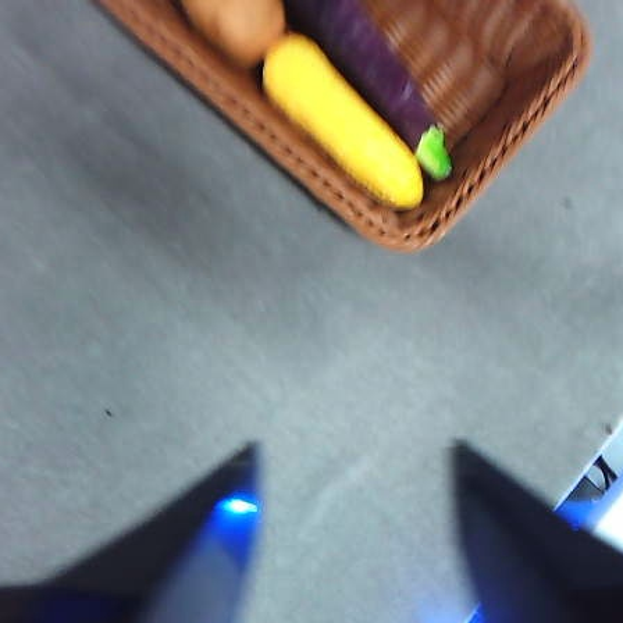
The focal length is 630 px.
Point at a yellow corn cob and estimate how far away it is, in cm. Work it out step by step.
Location: (303, 82)
Endpoints: (271, 50), (421, 199)
Size in pixels = √((421 − 271)² + (199 − 50)²) = 211 px
Real size ≈ 13.1 cm
Depth = focal length × real size ÷ size in pixels = 630 × 13.1 ÷ 211 = 39.1 cm
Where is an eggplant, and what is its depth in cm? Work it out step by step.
Location: (340, 27)
Endpoints: (360, 93), (398, 58)
Size in pixels = √((398 − 360)² + (93 − 58)²) = 52 px
Real size ≈ 3.2 cm
Depth = focal length × real size ÷ size in pixels = 630 × 3.2 ÷ 52 = 38.8 cm
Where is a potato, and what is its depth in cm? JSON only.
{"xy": [244, 28], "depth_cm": 39.1}
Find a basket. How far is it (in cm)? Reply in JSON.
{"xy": [494, 63], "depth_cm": 45.4}
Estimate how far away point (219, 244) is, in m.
0.428
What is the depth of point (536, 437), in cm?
42.6
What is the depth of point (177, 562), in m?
0.074
